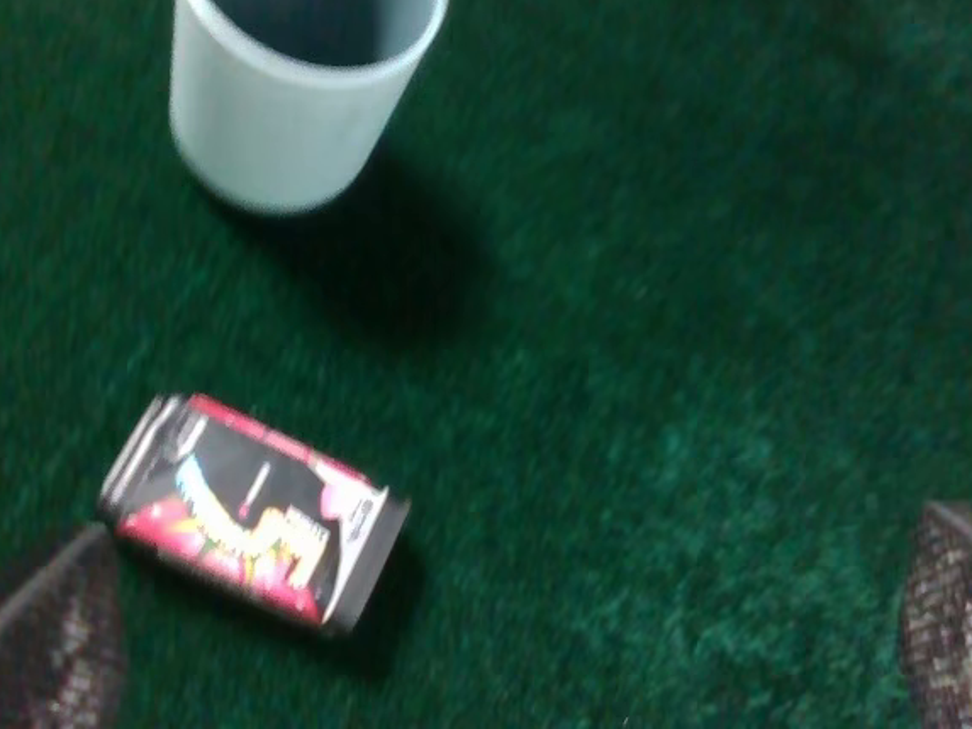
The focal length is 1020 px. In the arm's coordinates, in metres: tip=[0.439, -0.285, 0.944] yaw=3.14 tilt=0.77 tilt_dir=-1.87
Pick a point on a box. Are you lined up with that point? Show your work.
Box: at (255, 509)
Going straight down, the gripper lands at: (301, 650)
Offset right in the image ≈ -0.019 m
Offset up in the image ≈ 0.035 m
Image right, in the arm's axes = (cos(yaw), sin(yaw)) = (cos(3.14), sin(3.14)) = (-1.000, 0.002)
Image up, in the arm's axes = (-sin(yaw), cos(yaw)) = (-0.002, -1.000)
Move = offset right × image right + offset up × image up = -0.019 × (-1.000, 0.002) + 0.035 × (-0.002, -1.000) = (0.019, -0.035) m
Target = tip + move = (0.439, -0.285) + (0.019, -0.035) = (0.458, -0.320) m
Length of the move = √(0.019² + (-0.035)²) = 0.040 m
Lined up (within 0.02 m)? 0.040 ≥ 0.02, so no
